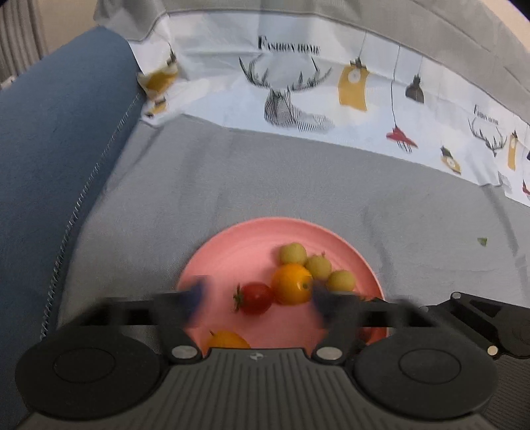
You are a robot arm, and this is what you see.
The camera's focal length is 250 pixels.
Q: Could a parallel gripper set to 2 centimetres close around the red tomato? True or false?
A: False.
Q: Next: the red tomato or the pink plate, which is closer to the camera?
A: The red tomato.
Q: Please compute the straight-line distance between the red tomato at pixel [254, 297] and the pink plate at pixel [241, 254].
A: Approximately 5.3 centimetres.
